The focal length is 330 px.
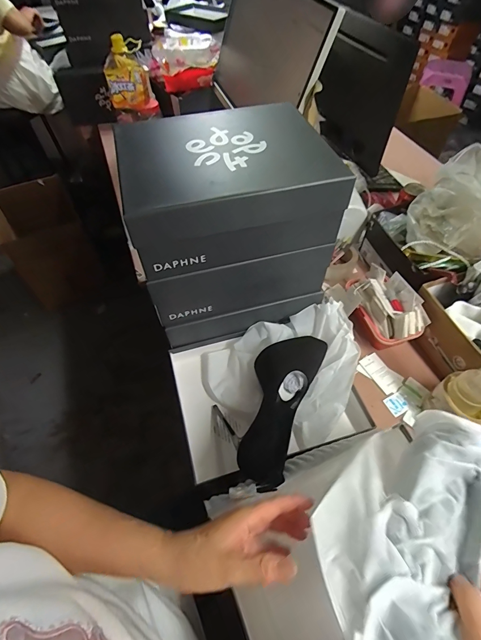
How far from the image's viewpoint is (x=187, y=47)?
3.865 ft

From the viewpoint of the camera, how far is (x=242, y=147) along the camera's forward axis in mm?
480

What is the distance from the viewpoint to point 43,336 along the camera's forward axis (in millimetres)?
1499

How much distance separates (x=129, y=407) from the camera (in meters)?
1.347

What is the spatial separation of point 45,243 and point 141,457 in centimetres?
102.8

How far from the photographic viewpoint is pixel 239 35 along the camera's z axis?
41.99 inches

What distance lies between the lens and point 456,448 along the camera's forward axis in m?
0.333

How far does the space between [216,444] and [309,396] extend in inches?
6.91

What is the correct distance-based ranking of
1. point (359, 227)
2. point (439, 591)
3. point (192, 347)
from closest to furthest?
point (439, 591) → point (192, 347) → point (359, 227)

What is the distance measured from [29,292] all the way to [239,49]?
4.488 feet

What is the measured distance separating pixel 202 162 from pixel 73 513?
440 mm

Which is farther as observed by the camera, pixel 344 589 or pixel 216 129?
pixel 216 129

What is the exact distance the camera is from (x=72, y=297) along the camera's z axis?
159.9cm

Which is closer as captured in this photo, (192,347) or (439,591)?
(439,591)

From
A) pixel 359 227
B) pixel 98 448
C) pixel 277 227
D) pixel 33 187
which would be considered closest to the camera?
pixel 277 227

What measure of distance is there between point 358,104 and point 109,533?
3.458 ft

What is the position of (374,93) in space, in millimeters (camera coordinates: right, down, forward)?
(335, -571, 826)

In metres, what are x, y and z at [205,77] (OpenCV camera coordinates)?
(-0.113, -0.794, 1.078)

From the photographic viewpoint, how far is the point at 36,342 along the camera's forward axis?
1.484 m

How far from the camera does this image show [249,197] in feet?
1.370

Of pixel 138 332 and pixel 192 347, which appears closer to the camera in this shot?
pixel 192 347

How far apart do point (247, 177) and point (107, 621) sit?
1.589 feet

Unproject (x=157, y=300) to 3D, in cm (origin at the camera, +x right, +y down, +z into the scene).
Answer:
(-13.0, -3.1, 52.7)
